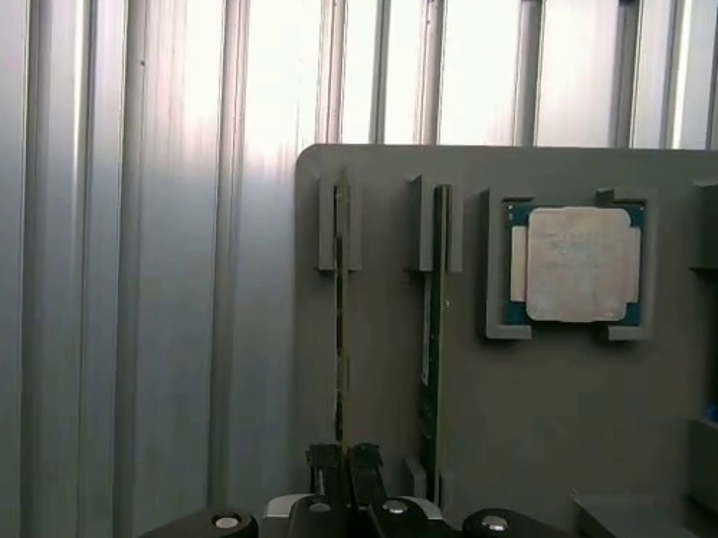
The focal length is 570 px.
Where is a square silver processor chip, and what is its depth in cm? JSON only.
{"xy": [582, 249], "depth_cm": 21.0}
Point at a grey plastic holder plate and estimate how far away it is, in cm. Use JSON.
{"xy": [556, 415], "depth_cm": 22.7}
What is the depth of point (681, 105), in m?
0.228
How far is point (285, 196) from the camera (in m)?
0.230
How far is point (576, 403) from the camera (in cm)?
22.6
